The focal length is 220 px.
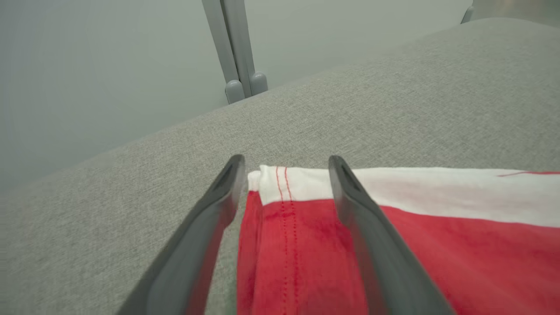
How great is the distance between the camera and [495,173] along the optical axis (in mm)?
131

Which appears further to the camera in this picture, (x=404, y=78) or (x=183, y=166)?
(x=404, y=78)

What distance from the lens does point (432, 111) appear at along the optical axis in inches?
7.37

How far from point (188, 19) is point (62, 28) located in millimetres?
189

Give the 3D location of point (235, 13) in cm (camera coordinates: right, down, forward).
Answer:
(-8.9, -27.1, 41.4)

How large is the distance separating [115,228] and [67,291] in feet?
0.12

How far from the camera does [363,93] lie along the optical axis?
21.7 cm

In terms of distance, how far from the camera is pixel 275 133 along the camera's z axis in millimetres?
185

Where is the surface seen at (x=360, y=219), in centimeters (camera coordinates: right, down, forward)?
(2.7, 2.3, 7.1)

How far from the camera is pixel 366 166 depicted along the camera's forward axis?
0.493 feet

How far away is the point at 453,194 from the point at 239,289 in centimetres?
12.7

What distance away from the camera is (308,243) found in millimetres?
107

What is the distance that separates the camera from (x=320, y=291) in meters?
0.09

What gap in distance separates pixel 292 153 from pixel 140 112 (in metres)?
0.41

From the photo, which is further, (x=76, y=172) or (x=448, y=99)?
(x=448, y=99)

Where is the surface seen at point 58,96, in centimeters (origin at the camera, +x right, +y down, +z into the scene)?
(-38.4, -9.6, 34.9)

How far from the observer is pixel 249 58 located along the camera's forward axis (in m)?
0.49

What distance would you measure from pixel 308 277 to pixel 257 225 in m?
0.04

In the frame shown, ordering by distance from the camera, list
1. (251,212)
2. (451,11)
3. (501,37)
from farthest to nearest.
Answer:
(451,11)
(501,37)
(251,212)

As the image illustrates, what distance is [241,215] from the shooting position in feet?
0.43

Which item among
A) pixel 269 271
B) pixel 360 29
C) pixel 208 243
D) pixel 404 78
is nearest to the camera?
pixel 208 243

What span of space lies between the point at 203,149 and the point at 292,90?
11.6cm

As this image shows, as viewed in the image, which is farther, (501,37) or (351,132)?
(501,37)
